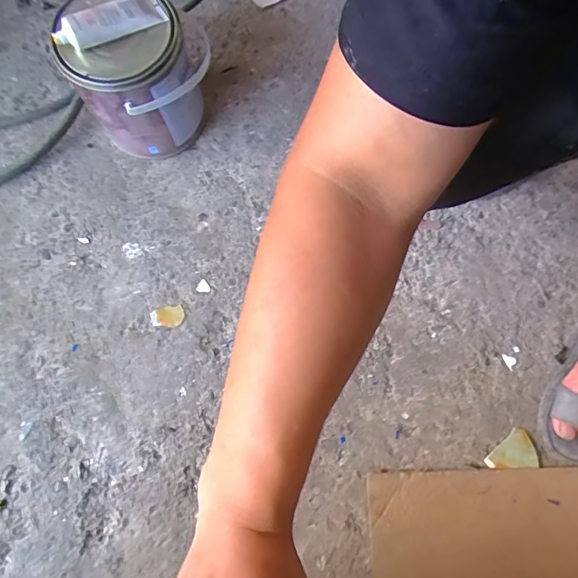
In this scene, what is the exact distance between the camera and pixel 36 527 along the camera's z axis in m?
0.560

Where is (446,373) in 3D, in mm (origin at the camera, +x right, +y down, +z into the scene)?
(222, 120, 599)

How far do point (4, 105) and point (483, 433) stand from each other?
874 millimetres

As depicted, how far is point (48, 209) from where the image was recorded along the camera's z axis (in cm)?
64.1

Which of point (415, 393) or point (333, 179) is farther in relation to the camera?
point (415, 393)

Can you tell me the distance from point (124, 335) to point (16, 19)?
0.573 m

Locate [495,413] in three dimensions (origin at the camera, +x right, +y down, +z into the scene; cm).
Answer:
(28.7, 17.2, 59.0)

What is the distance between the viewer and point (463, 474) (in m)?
0.572

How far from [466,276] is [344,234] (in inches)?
17.98

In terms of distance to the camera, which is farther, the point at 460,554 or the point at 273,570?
the point at 460,554

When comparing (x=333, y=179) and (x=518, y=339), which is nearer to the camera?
(x=333, y=179)

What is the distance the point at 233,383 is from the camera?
0.255 m

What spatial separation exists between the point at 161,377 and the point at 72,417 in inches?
5.19

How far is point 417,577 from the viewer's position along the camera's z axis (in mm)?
544

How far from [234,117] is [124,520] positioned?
608 mm

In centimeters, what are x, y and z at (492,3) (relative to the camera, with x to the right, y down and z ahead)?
(8.1, -11.3, 16.8)

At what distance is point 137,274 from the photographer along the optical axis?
24.60 inches

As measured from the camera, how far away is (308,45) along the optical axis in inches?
27.72

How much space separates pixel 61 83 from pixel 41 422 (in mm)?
516

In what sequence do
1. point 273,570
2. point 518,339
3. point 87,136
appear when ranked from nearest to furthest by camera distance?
point 273,570, point 518,339, point 87,136

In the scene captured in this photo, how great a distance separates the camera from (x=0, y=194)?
64.6 cm

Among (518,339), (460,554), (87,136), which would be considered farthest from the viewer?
(87,136)

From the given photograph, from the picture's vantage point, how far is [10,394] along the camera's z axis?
59.4cm
